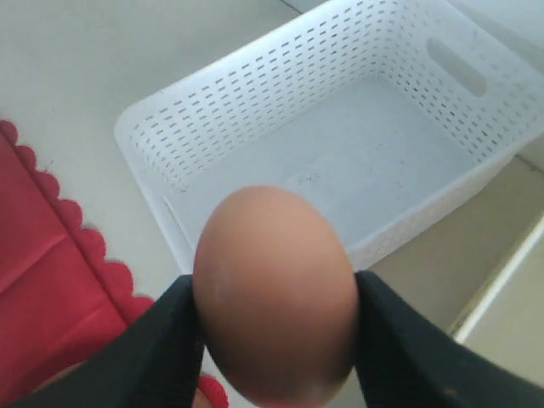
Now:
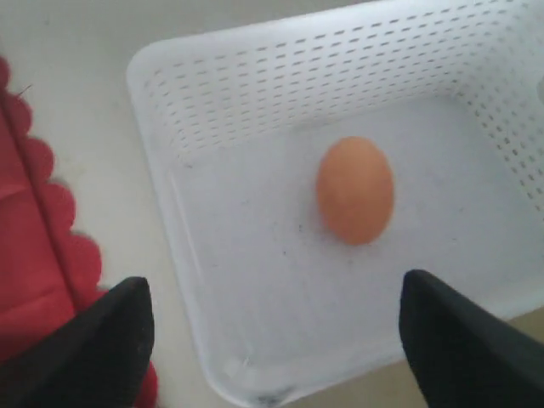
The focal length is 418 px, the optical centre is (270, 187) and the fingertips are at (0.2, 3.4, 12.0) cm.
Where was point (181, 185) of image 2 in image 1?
[180, 206]
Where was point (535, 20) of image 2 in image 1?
[407, 1]
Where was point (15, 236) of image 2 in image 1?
[66, 273]
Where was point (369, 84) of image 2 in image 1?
[302, 87]
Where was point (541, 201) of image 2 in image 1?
[461, 136]
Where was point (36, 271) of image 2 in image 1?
[86, 294]
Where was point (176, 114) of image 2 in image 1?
[160, 153]
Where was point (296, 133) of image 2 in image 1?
[260, 141]
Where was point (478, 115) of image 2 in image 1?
[399, 83]
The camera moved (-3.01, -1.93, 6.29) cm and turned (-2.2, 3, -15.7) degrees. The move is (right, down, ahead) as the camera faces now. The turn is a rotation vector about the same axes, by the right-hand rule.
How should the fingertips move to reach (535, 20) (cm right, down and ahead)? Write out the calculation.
Same point in image 1: (407, 1)
Lens distortion: small
Without the rotation = (407, 1) rotated by (2.2, -3, 15.7) degrees = (432, 27)
Disparity in x = 432 - 535 = -103 px
Pixels from centre = 432 - 270 = 162 px
Depth = (focal length * move right - pixels from centre * move ahead) / disparity = (418 * (-3.01) - 162 * 6.29) / (-103) = (-1258.18 - 1018.98) / (-103) = -2277.16 / (-103) = 22.1 cm
Right of the camera ~ 13.8 cm
Down from the camera ~ -8.7 cm
Offset = (right, down, depth) - fingertips = (13.8, -8.7, 22.1) - (0.2, 3.4, 12.0) = (13.6, -12.1, 10.1) cm
Would the fingertips close on that exact spot? no
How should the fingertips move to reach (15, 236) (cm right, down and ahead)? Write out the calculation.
Same point in image 1: (66, 273)
Lens distortion: small
Without the rotation = (66, 273) rotated by (2.2, -3, 15.7) degrees = (25, 196)
Disparity in y = 196 - 236 = -40 px
Pixels from centre = 196 - 187 = 9 px
Depth = (focal length * move down - pixels from centre * move ahead) / disparity = (418 * (-1.93) - 9 * 6.29) / (-40) = (-806.74 - 56.61) / (-40) = -863.35 / (-40) = 21.6 cm
Right of the camera ~ -13.0 cm
Down from the camera ~ 2.5 cm
Offset = (right, down, depth) - fingertips = (-13.0, 2.5, 21.6) - (0.2, 3.4, 12.0) = (-13.2, -0.9, 9.6) cm
Would the fingertips close on that exact spot? no
